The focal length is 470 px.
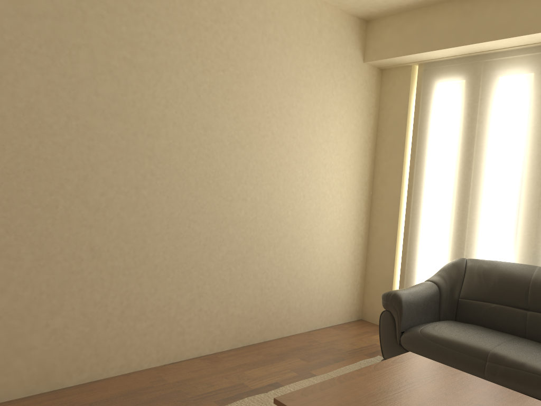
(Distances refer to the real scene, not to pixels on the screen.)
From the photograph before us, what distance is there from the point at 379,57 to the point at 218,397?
3291mm

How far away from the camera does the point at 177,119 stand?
3324 millimetres

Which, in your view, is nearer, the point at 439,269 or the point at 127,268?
the point at 127,268

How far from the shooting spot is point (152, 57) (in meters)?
3.16

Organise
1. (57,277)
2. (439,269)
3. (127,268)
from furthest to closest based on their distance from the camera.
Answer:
(439,269)
(127,268)
(57,277)

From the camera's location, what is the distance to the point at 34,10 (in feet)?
8.77

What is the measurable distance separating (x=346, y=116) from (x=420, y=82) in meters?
0.77

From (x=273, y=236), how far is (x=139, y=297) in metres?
1.27

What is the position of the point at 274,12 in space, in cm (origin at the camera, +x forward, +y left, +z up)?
(381, -3, 155)

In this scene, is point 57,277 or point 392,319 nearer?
point 57,277

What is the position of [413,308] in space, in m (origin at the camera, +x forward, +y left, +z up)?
(3.45, -1.05, -0.78)

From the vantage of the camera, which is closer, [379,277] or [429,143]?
[429,143]

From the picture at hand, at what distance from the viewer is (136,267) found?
322cm

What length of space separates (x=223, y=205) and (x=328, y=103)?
57.4 inches

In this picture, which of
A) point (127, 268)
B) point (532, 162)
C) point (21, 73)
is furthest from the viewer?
point (532, 162)

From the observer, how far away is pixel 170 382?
3156 mm

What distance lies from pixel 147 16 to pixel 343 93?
6.64 feet

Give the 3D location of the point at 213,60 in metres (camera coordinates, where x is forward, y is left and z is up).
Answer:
(3.47, 0.42, 1.06)

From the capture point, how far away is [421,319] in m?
3.52

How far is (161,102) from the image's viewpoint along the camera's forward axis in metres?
3.23

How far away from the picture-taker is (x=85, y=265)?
2.99m

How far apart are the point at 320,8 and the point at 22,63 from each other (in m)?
2.55

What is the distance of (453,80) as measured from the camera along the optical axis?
4.18m
